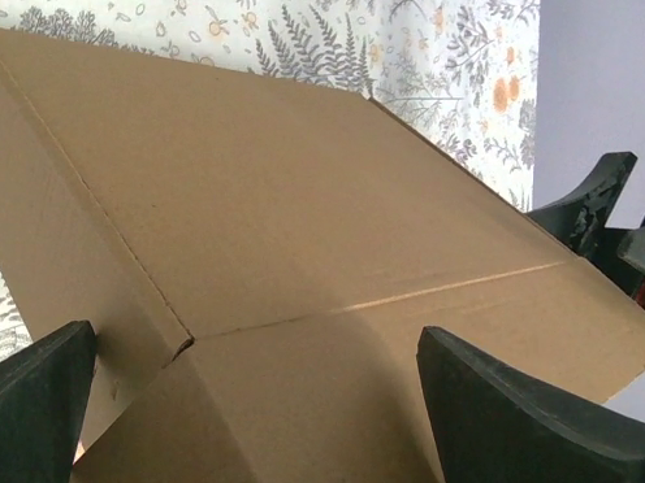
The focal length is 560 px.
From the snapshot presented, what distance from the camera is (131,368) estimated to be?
0.130 meters

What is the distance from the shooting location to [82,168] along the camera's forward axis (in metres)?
0.157

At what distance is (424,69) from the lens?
541 millimetres

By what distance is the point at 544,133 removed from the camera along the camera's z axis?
822 millimetres

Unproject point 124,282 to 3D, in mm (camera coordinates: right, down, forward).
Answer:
(-48, 10, 132)

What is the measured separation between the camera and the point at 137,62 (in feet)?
0.813

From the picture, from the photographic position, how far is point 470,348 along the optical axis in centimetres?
12.5

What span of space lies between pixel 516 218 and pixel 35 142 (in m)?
0.255

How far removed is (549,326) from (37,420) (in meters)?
0.186

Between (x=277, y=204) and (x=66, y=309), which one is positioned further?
(x=277, y=204)

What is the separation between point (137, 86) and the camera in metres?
0.225

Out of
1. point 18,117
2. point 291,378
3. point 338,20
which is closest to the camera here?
point 291,378

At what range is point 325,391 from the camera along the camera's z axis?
130 mm

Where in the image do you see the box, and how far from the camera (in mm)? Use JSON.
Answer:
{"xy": [259, 191], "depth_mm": 195}

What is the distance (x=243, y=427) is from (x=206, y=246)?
0.194 ft

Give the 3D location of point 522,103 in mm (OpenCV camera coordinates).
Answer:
(244, -170, 722)

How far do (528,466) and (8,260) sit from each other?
0.170 m

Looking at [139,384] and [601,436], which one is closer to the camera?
[601,436]
